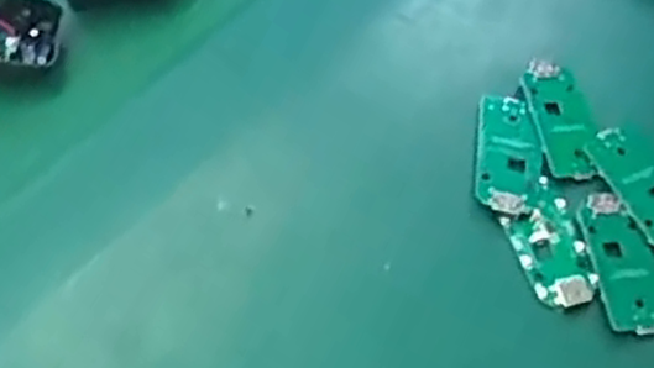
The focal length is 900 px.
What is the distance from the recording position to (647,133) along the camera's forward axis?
445 millimetres

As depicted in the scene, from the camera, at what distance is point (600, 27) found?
1.584ft

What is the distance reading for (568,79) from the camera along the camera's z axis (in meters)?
0.454

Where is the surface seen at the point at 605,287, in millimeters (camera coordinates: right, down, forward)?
(122, 45, 408)

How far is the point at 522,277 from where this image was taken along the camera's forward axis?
1.342 feet

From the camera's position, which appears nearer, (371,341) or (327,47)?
(371,341)

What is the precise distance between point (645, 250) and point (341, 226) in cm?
13.7

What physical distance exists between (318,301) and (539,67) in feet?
0.529

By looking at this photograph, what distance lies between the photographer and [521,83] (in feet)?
1.477

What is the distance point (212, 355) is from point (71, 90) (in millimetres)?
154

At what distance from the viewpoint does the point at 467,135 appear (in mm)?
435

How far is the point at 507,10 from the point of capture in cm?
47.7

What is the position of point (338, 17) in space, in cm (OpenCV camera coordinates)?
(0.6, -8.8, 47.1)

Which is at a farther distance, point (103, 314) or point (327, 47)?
point (327, 47)

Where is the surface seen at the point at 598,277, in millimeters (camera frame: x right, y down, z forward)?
(120, 41, 409)

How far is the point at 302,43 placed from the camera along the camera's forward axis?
0.462 m

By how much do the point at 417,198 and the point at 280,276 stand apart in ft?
0.241

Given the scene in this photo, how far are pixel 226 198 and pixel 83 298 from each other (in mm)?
77

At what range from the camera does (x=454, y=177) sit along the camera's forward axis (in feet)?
1.402

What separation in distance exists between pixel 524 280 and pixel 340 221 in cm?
8.6

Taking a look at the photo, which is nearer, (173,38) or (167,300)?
(167,300)
